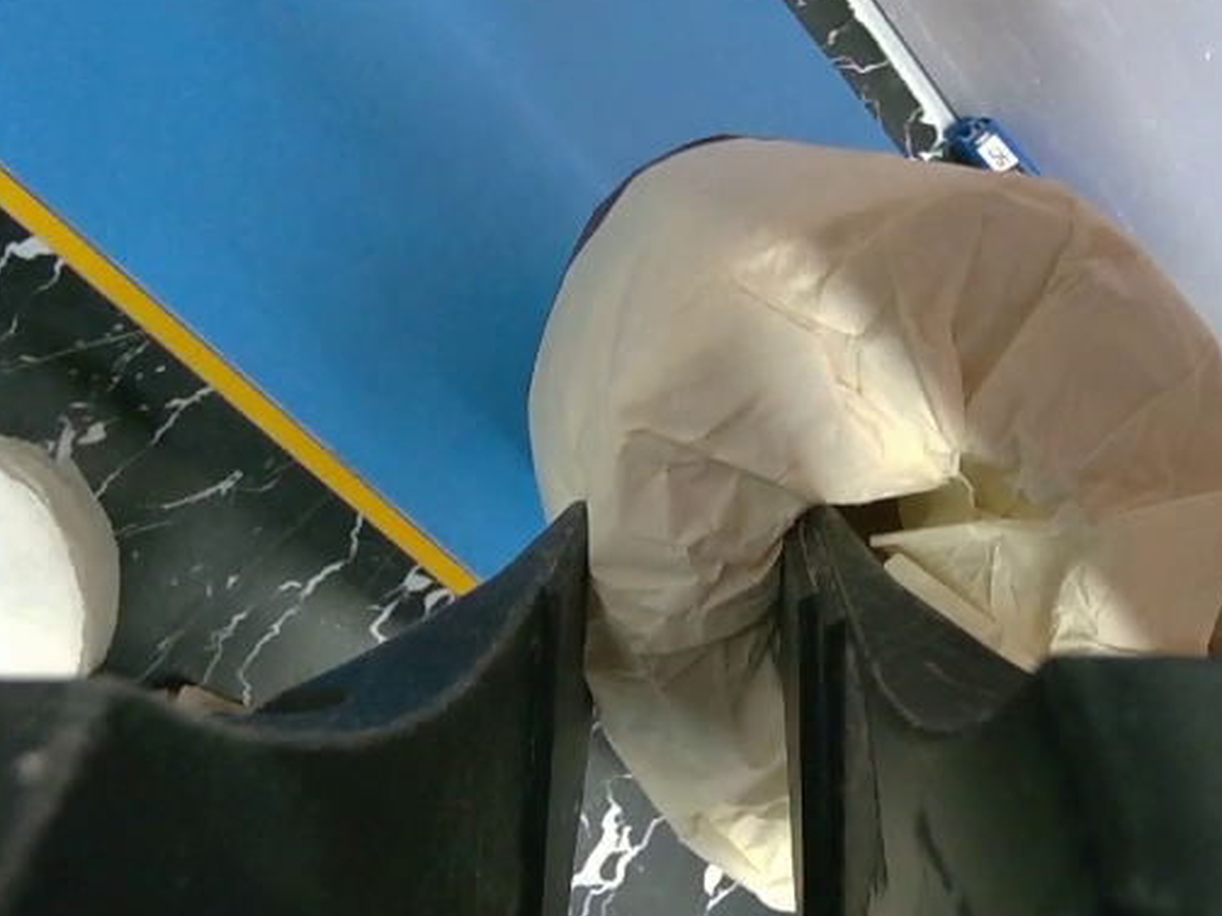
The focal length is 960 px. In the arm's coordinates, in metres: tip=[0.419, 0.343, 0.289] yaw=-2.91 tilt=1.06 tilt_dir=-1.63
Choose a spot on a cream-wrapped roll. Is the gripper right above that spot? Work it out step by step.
Cream-wrapped roll: pixel (44, 547)
Going straight down, the gripper lands at: (500, 506)
Gap right in the image: about -0.107 m
Gap up in the image: about -0.010 m
Image right, in the arm's axes = (cos(yaw), sin(yaw)) = (cos(-2.91), sin(-2.91)) = (-0.973, -0.230)
Image up, in the arm's axes = (-sin(yaw), cos(yaw)) = (0.230, -0.973)
Move = gap right * image right + gap up * image up = -0.107 * (-0.973, -0.230) + (-0.010) * (0.230, -0.973) = (0.102, 0.034) m
New position = tip + move = (0.419, 0.343) + (0.102, 0.034) = (0.521, 0.377) m
Distance to move = sqrt(0.102^2 + 0.034^2) = 0.108 m
Lined up (within 0.02 m)? 0.108 >= 0.02, so no
